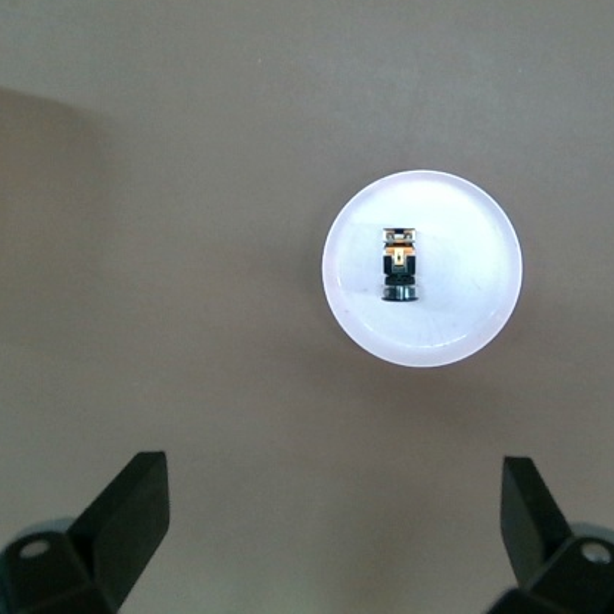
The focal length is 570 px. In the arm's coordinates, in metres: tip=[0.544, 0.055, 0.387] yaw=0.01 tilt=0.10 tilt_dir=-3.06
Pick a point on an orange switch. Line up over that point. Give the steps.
Orange switch: pixel (399, 267)
Going straight down, the gripper lands at: (401, 280)
Gap right in the picture: about -0.001 m
Gap up in the picture: about 0.012 m
Picture right, in the arm's axes = (cos(yaw), sin(yaw)) = (cos(0.01), sin(0.01)) = (1.000, 0.010)
Picture up, in the arm's axes = (-sin(yaw), cos(yaw)) = (-0.010, 1.000)
Move = gap right * picture right + gap up * picture up = -0.001 * (1.000, 0.010) + 0.012 * (-0.010, 1.000) = (-0.001, 0.012) m
Goal = tip + move = (0.544, 0.055) + (-0.001, 0.012) = (0.543, 0.067) m
Distance to move = sqrt((-0.001)^2 + 0.012^2) = 0.012 m
Lined up already (within 0.02 m)? 0.012 < 0.02, so yes
